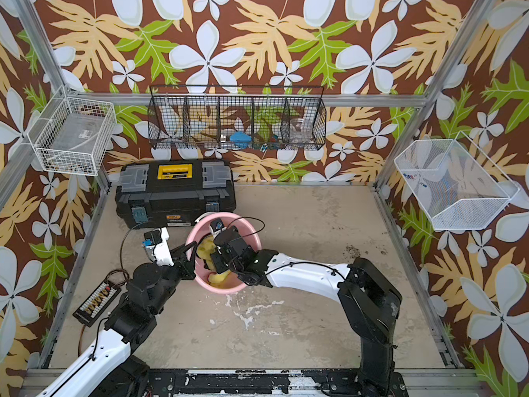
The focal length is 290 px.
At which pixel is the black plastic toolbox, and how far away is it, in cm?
(168, 192), 96.6 cm
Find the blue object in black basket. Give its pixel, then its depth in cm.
(241, 139), 96.3 cm
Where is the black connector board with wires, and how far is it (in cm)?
(88, 312), 87.0 cm
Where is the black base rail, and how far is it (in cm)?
(155, 386), 75.5 cm
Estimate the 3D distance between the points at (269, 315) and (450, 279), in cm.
55.8
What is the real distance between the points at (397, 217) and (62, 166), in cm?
120.6
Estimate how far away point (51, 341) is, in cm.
87.7
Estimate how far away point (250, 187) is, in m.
1.245
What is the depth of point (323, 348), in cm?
82.8
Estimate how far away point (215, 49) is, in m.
0.843
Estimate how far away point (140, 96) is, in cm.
95.2
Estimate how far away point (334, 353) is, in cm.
82.0
